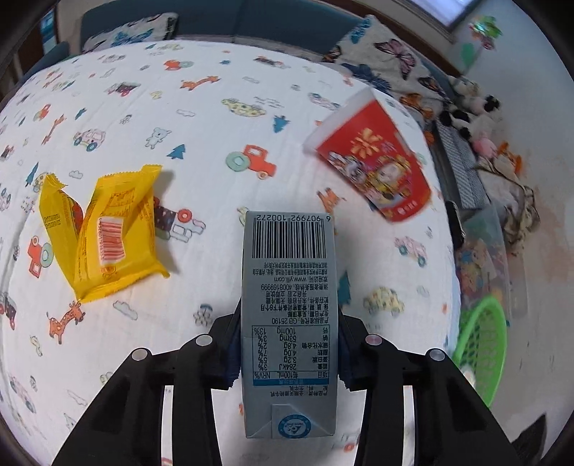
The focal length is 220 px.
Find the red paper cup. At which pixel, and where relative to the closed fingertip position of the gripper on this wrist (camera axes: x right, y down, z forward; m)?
[377, 169], offset (0.074, -0.096, 0.031)

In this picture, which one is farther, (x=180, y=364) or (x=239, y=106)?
(x=239, y=106)

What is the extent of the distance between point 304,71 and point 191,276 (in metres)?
0.33

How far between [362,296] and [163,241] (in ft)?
0.54

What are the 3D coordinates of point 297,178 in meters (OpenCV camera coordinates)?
(0.010, -0.059, 0.194)

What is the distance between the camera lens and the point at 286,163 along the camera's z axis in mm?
196

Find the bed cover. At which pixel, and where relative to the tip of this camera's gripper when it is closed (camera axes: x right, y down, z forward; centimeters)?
(144, 108), offset (-15.5, -18.3, 3.9)

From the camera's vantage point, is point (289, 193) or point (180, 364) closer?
point (180, 364)

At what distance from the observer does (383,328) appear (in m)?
0.17

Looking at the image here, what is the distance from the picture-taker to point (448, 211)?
26.46 inches

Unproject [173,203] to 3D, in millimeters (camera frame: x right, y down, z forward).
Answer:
(-88, -31, 154)

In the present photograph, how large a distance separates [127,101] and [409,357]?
0.33 m

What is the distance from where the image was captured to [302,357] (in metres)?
0.08

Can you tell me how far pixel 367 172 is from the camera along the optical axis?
167mm

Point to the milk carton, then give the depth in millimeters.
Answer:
[290,315], 87 millimeters

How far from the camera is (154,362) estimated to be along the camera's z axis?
0.07 meters

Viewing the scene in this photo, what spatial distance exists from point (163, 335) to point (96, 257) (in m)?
0.07

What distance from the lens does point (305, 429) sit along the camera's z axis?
6.9cm

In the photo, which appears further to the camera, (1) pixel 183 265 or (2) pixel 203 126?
(2) pixel 203 126

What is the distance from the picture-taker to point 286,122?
214mm
